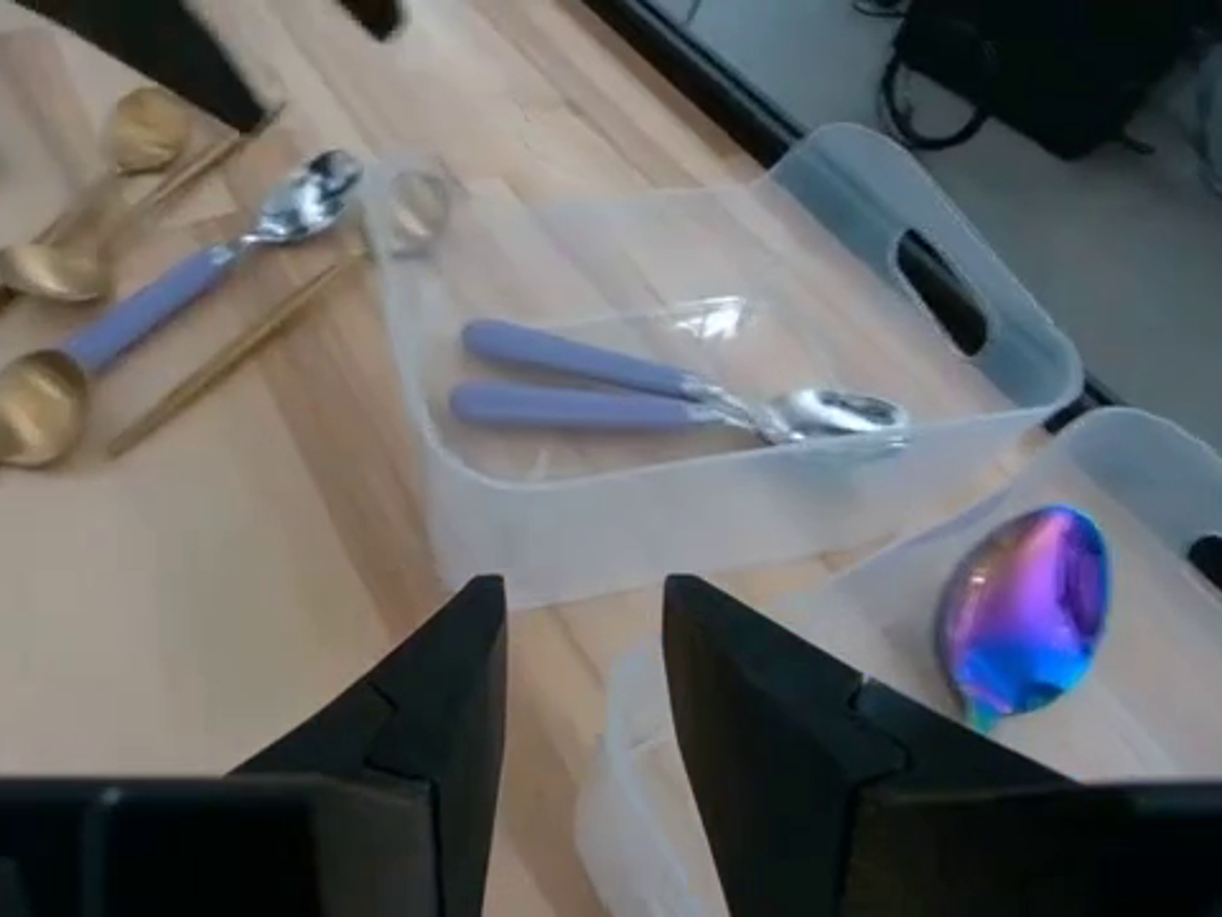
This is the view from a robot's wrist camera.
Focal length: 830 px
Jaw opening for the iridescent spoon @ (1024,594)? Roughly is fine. 5 cm
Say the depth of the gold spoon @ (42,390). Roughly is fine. 26 cm
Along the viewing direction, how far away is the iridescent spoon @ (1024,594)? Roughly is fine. 24 cm
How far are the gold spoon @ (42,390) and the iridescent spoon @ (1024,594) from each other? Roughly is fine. 31 cm
